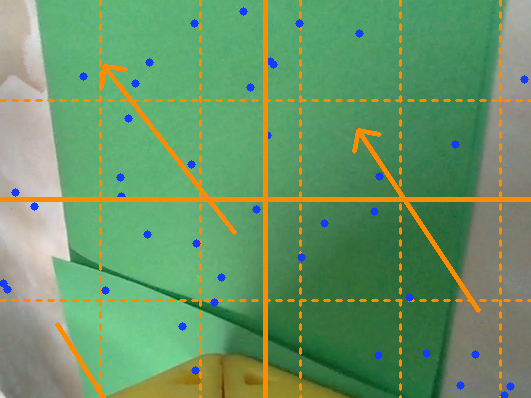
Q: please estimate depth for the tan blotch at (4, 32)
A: 12.8 cm.
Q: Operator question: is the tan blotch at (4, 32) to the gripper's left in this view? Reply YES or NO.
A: YES.
